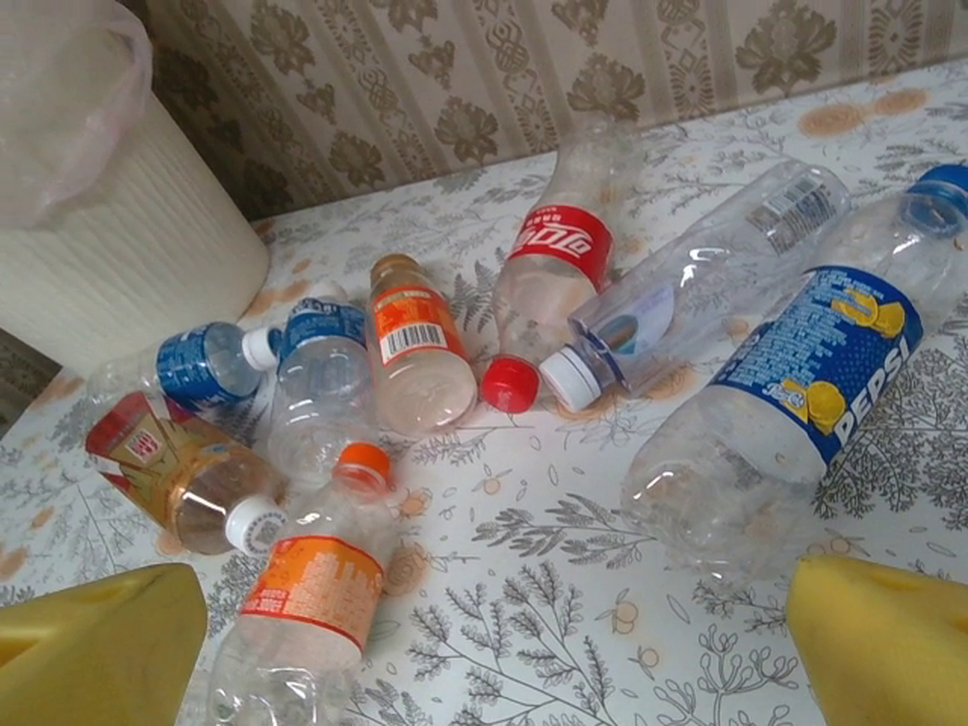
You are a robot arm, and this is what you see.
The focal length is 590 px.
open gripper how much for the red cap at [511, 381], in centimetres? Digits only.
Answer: 3.0
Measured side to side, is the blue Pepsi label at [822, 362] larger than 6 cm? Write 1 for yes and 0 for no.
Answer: 0
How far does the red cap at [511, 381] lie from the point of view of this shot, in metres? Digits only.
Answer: 0.310
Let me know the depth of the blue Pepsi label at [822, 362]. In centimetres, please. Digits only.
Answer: 22.8
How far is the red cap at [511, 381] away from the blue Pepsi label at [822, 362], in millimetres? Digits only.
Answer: 144
